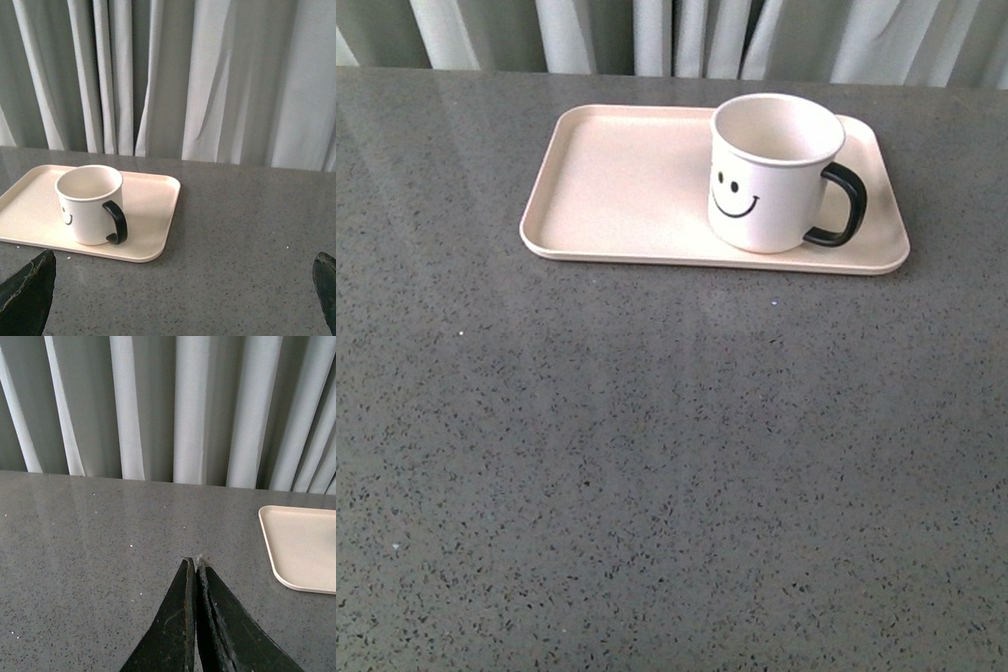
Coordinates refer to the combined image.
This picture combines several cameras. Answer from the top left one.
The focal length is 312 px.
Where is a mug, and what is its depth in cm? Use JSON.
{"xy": [90, 204], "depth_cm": 40.2}
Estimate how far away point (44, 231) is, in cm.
47.8
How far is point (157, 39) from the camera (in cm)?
54.9
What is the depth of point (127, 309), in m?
0.361
